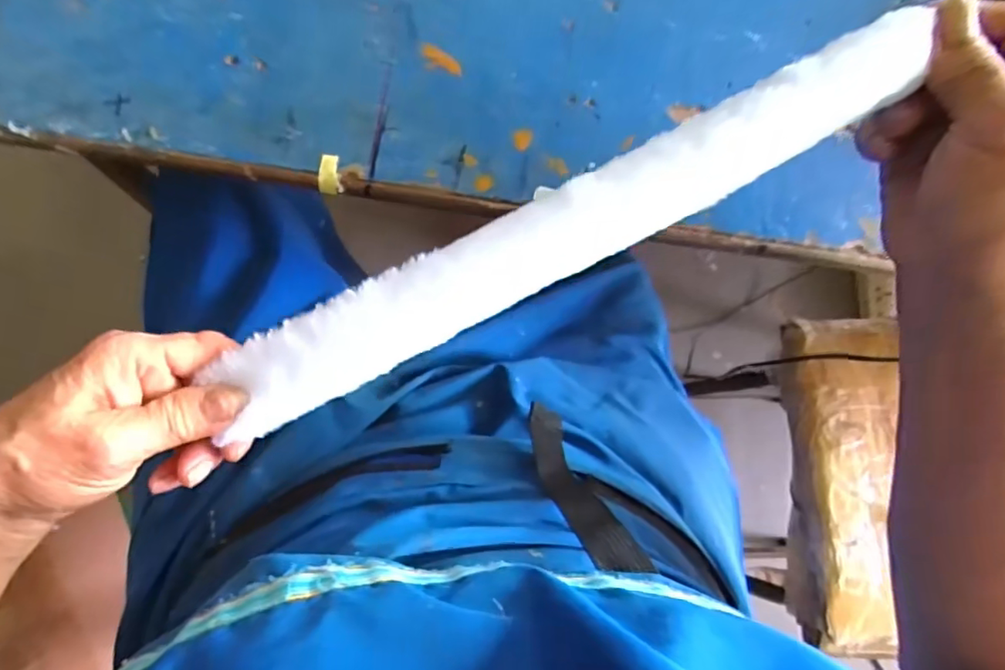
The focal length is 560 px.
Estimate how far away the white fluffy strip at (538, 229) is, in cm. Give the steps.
Endpoints: (244, 392), (933, 38)
True size: about 31.5 cm
Size in pixels = sqrt((933 - 244)^2 + (392 - 38)^2) = 775 px
Distance = focal length * true size / size in pixels = 560 * 31.5 / 775 = 22.8 cm
